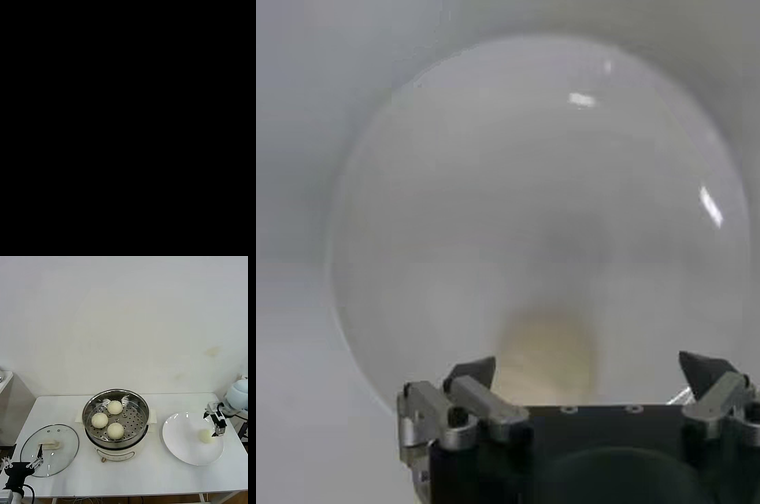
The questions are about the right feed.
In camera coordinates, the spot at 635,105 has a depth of 0.329 m.
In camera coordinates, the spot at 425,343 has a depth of 0.336 m.
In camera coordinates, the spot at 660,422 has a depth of 0.149 m.
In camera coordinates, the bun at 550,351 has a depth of 0.349 m.
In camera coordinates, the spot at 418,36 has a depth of 0.331 m.
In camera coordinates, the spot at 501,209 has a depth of 0.337 m.
